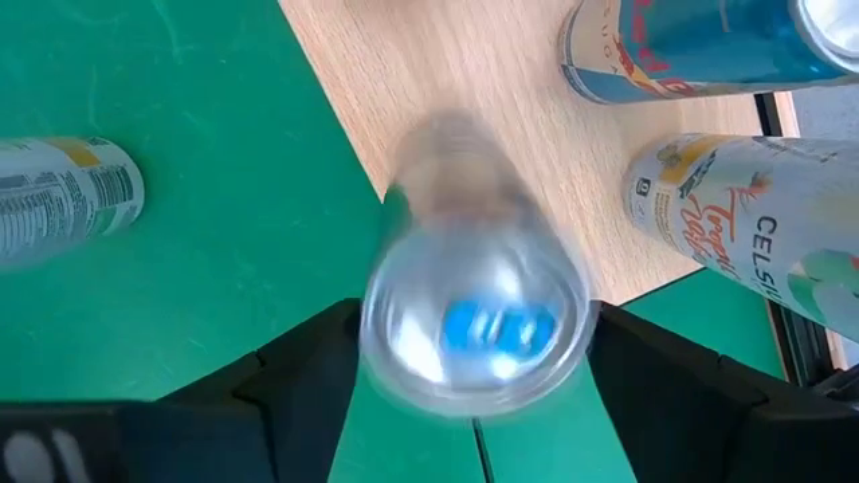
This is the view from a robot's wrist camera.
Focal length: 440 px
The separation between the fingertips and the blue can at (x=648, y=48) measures 10.7 cm.
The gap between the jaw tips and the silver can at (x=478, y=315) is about 2.5 cm.
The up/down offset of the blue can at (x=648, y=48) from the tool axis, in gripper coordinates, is 6.6 cm up.
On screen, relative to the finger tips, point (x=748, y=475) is lower.
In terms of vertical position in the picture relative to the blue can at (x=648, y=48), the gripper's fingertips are further down.
